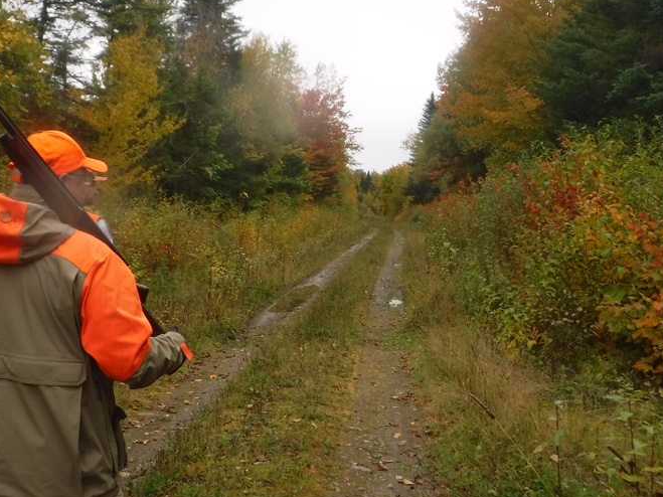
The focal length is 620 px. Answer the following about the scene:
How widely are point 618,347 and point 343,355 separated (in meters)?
3.80

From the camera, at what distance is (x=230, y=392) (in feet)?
23.8

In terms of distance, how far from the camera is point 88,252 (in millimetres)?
2206

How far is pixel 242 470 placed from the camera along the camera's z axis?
17.3 ft

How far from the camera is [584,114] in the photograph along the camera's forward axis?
1644cm

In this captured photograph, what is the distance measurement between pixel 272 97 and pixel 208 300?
18009 mm

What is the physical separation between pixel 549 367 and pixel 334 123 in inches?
1229

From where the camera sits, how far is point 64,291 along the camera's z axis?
2.16 meters

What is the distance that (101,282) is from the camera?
217 cm

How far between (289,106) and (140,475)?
25940mm

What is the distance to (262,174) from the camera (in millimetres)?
27317

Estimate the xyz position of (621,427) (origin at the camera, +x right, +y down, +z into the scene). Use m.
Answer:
(2.38, 1.46, 5.28)

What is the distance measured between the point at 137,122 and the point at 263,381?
12101 mm

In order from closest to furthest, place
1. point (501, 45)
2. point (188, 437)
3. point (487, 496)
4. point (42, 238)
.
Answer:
1. point (42, 238)
2. point (487, 496)
3. point (188, 437)
4. point (501, 45)

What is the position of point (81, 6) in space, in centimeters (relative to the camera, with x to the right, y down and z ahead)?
(-919, -891, 2206)

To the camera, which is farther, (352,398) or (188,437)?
(352,398)

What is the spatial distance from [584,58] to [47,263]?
15916mm

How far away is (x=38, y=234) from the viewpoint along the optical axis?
6.93ft

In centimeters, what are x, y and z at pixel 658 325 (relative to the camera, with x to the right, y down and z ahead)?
(310, 72, 606)

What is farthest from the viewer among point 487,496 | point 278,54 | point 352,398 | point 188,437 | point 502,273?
point 278,54

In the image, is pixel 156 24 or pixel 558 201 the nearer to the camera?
pixel 558 201

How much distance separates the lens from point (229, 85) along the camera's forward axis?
26.5 meters
